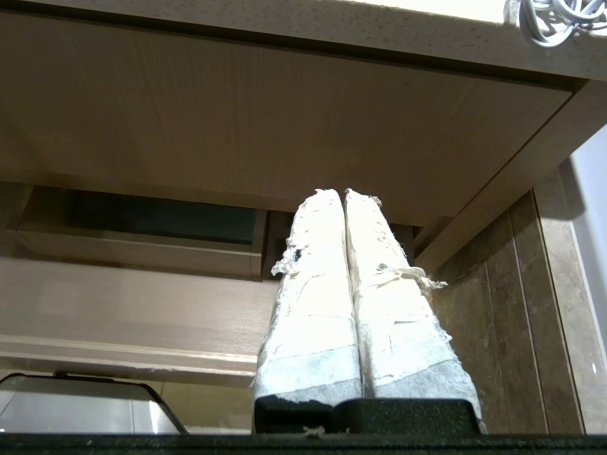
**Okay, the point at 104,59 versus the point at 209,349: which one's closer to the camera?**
point at 104,59

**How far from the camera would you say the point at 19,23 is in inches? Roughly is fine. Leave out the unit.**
13

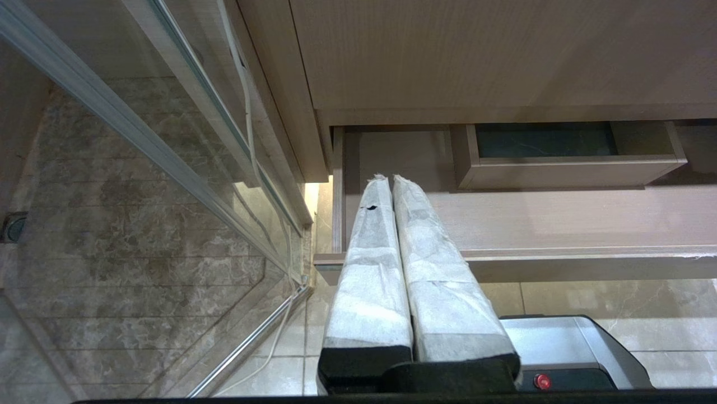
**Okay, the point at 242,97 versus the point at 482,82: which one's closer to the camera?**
point at 242,97

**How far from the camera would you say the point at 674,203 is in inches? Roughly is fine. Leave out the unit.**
31

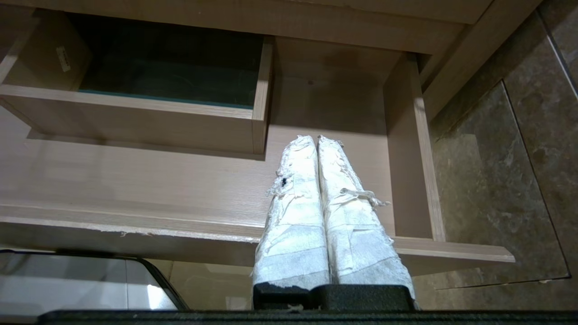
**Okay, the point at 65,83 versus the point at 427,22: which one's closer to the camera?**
point at 427,22

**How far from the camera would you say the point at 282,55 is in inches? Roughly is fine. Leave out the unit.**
22

